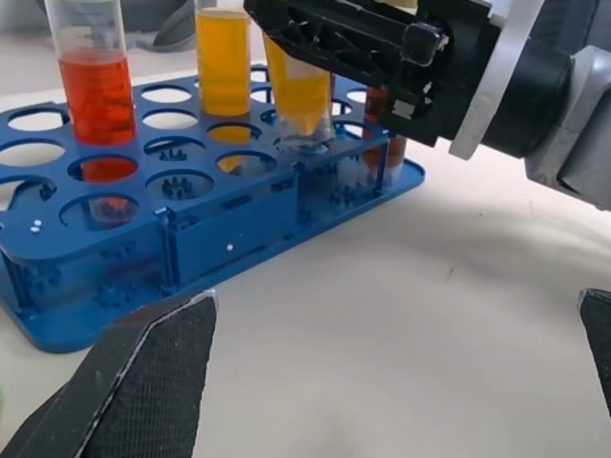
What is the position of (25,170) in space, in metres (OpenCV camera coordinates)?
(-0.118, -0.024, 0.232)

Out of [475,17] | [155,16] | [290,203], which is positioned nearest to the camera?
[475,17]

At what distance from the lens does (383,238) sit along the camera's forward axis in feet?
0.935

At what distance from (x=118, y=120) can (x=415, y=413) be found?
0.187m

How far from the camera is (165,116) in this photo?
1.050 feet

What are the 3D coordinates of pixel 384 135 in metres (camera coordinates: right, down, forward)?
(0.044, -0.052, 0.291)

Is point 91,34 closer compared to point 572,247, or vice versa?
point 91,34

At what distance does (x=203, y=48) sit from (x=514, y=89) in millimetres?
161

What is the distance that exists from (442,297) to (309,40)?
128mm

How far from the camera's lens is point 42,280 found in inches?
8.52

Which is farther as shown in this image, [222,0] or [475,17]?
[222,0]

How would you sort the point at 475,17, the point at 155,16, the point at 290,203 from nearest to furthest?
the point at 475,17, the point at 290,203, the point at 155,16

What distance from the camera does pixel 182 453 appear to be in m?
0.083

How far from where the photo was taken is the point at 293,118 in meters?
0.261

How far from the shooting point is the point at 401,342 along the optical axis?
0.215 m

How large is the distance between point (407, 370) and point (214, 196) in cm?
10.6

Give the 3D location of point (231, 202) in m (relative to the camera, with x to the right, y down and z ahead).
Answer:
(-0.032, -0.011, 0.235)

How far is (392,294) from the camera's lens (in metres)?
0.242

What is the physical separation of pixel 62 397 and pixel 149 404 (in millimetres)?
12

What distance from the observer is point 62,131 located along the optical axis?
26.7cm

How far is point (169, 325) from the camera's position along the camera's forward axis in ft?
0.271

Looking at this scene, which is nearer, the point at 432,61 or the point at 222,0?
the point at 432,61

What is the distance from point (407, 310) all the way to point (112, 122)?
161 millimetres
